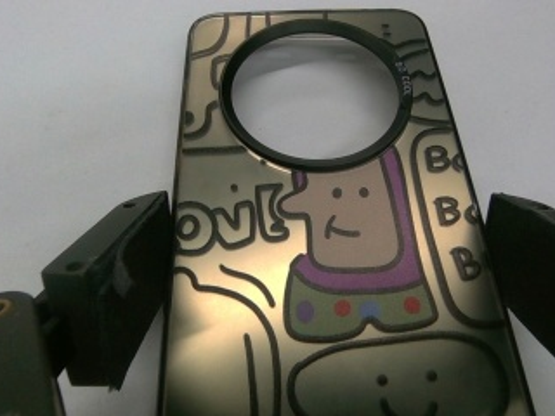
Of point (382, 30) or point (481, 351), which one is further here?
point (382, 30)

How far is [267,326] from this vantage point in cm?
7.6

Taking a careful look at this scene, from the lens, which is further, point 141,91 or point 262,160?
point 141,91

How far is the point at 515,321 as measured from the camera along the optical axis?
3.33 inches

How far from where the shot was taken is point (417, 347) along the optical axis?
0.242ft

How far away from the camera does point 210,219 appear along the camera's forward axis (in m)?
0.087

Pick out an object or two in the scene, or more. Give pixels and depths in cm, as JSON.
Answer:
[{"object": "phone case", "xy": [328, 234], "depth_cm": 8.4}]

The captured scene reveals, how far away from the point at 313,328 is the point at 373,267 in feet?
0.060

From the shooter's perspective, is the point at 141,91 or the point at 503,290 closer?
the point at 503,290

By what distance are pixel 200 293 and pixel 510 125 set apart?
0.112 m

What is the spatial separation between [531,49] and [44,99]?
0.172 meters

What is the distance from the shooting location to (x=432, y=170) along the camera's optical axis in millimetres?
90

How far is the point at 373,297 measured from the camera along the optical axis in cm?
7.8

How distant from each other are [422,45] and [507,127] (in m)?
0.042

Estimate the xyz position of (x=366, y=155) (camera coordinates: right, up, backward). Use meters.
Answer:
(0.022, 0.013, -0.091)

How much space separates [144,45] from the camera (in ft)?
0.441

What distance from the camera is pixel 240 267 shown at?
8.2cm

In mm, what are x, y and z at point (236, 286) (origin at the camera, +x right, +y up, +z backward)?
(-9, -17, -80)
